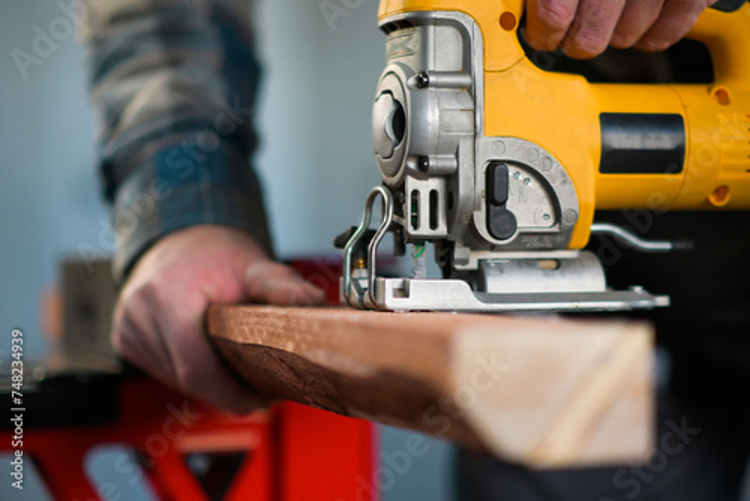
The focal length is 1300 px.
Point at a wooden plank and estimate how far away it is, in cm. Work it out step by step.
Pixel: (459, 375)
Edge pixels: (213, 339), (651, 402)
Apparent span = sqrt((651 - 213)**2 + (402 - 339)**2) = 443 px
True span ~ 15.0 cm
Depth = focal length * true span / apparent span = 1300 * 15.0 / 443 = 44.0 cm
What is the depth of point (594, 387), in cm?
43.7
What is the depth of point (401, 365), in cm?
45.8
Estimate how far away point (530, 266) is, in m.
0.638
